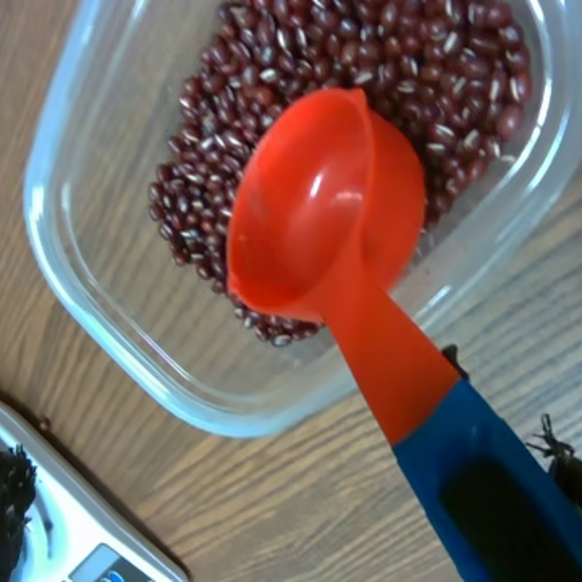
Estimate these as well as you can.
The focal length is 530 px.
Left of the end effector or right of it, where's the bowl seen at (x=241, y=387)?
Left
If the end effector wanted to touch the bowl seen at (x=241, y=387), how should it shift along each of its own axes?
Left 2.5 cm / down 7.9 cm / forward 14.2 cm
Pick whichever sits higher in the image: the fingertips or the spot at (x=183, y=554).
The fingertips
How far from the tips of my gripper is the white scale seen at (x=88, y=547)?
About 29.3 cm
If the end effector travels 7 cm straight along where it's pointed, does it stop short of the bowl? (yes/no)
Yes
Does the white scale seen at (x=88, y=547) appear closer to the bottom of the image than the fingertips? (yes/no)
Yes
